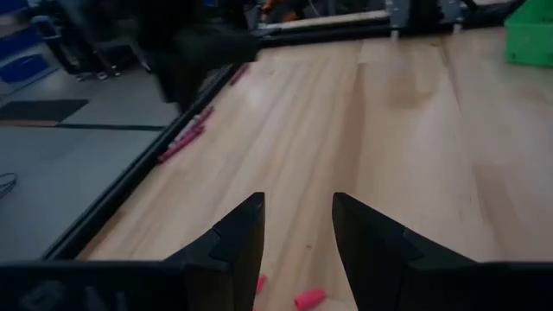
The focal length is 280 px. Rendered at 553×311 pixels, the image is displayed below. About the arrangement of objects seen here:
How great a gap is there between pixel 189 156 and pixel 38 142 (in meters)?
3.003

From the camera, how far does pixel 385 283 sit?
0.067 m

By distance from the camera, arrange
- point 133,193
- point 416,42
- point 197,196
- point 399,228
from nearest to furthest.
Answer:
point 399,228
point 197,196
point 133,193
point 416,42

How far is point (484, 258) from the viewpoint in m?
0.211

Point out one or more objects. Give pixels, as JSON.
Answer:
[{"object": "pink crayon", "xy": [310, 299]}]

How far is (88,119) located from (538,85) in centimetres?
320.5

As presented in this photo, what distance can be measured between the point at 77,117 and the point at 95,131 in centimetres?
54.0

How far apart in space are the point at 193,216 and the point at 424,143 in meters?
0.272

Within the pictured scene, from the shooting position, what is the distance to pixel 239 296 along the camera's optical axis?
63mm

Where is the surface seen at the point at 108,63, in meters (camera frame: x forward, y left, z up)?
(3.448, 2.112, 1.176)

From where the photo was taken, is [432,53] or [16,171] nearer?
[432,53]

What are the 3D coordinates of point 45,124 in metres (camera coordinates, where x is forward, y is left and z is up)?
(2.818, 2.372, 0.338)

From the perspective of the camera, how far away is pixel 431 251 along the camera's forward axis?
0.204 ft

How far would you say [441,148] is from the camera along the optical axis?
0.306 meters

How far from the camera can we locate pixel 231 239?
6.7cm

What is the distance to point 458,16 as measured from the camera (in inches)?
20.19

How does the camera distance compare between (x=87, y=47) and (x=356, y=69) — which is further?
(x=87, y=47)

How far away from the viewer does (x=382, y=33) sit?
0.570 meters
